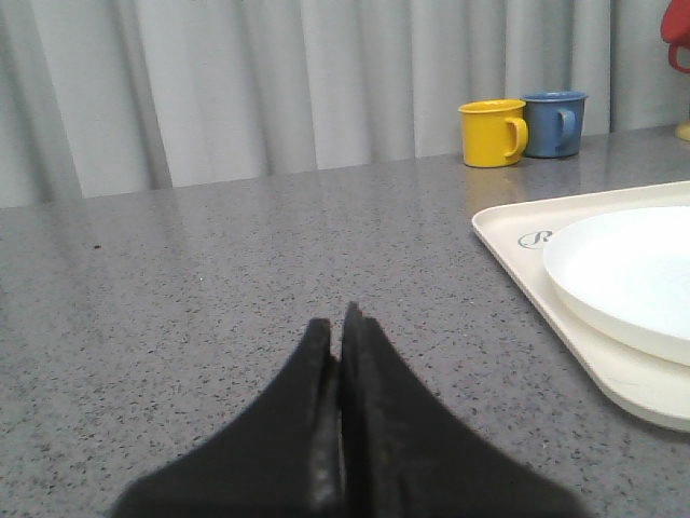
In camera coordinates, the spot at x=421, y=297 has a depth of 0.345 meters.
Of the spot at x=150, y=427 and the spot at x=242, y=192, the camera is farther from the spot at x=242, y=192.
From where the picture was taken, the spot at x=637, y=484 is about 0.192 meters away.
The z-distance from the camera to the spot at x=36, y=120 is 0.693 meters.
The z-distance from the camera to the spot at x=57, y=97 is 0.661 meters.
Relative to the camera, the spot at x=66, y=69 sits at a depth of 0.652 meters.
